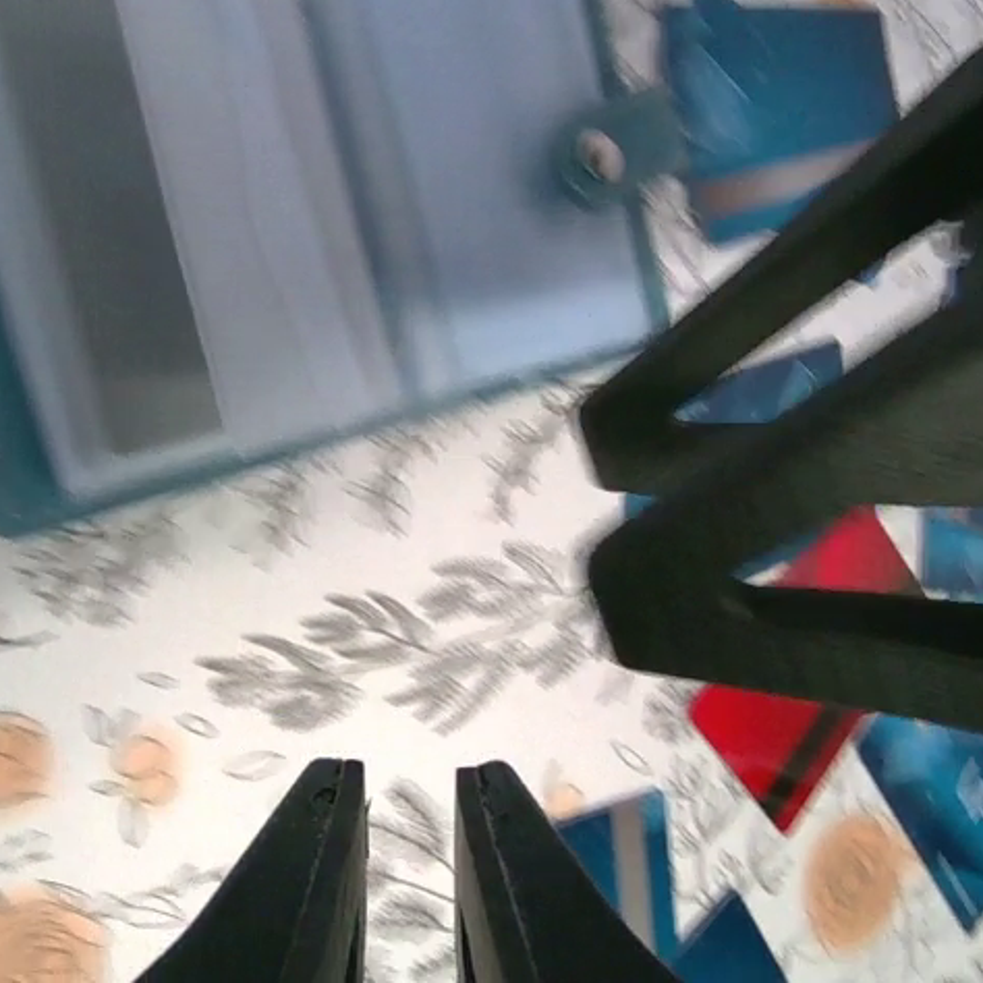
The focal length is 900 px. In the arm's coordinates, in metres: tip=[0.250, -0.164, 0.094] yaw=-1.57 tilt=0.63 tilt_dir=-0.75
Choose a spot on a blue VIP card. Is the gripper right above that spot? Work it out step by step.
Blue VIP card: at (952, 776)
Spot straight below the gripper: (210, 665)
Gap right in the picture ≈ 0.228 m
Gap up in the picture ≈ -0.055 m
Picture right, in the arm's axes = (cos(yaw), sin(yaw)) = (cos(-1.57), sin(-1.57)) = (0.001, -1.000)
Picture up, in the arm's axes = (-sin(yaw), cos(yaw)) = (1.000, 0.001)
Move = gap right · picture right + gap up · picture up = 0.228 · (0.001, -1.000) + (-0.055) · (1.000, 0.001) = (-0.055, -0.228) m
New position = tip + move = (0.250, -0.164) + (-0.055, -0.228) = (0.195, -0.392) m
Length of the move = √((-0.055)² + (-0.228)²) = 0.235 m
Lined up (within 0.02 m)? 0.235 ≥ 0.02, so no
